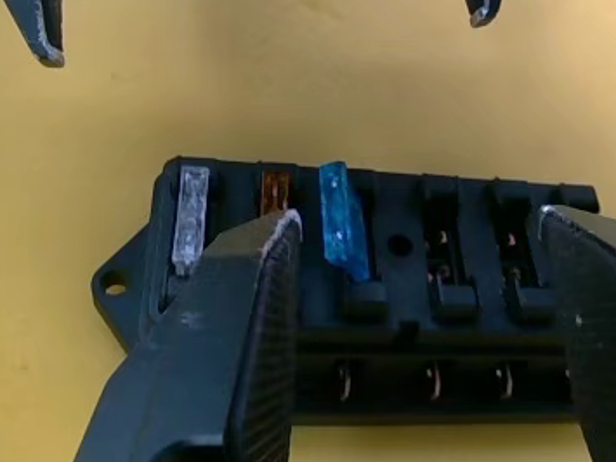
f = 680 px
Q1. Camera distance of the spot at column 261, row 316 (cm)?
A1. 7.1 cm.

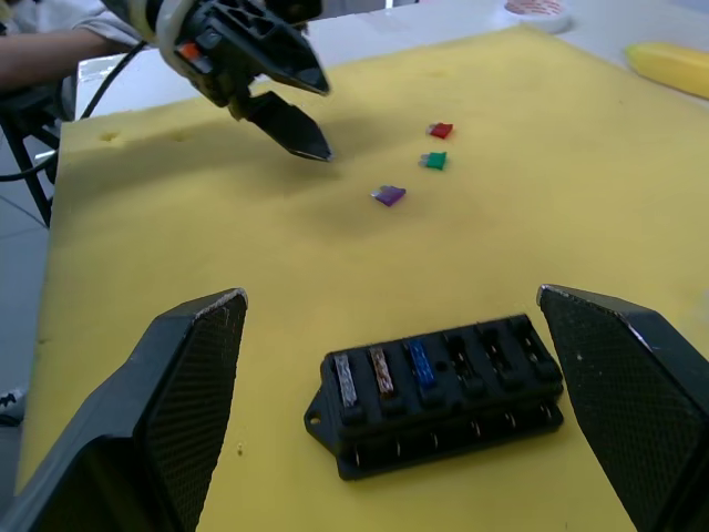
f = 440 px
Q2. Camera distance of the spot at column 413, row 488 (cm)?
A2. 16.3 cm.

